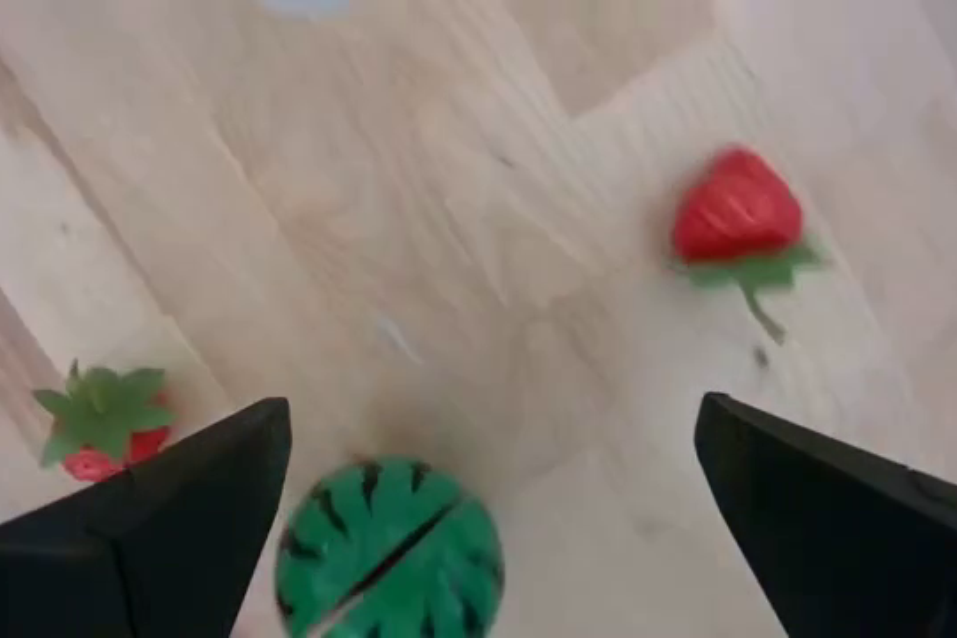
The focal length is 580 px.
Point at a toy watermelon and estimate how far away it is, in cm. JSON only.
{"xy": [389, 559], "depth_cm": 13.4}
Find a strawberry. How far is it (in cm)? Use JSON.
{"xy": [739, 213], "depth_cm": 14.8}
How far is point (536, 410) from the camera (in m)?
0.183
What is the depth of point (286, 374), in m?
0.188
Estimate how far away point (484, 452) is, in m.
0.187
